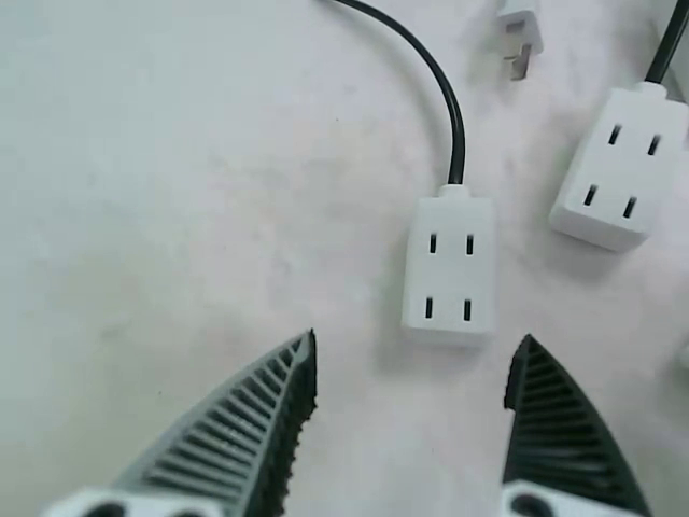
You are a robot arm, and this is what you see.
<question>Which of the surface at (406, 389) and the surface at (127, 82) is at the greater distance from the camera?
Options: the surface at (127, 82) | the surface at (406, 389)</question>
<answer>the surface at (127, 82)</answer>
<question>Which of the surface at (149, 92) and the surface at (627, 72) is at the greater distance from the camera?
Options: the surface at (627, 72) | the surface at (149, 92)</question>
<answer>the surface at (149, 92)</answer>
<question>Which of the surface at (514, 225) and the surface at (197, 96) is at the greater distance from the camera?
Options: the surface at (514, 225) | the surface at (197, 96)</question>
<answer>the surface at (197, 96)</answer>
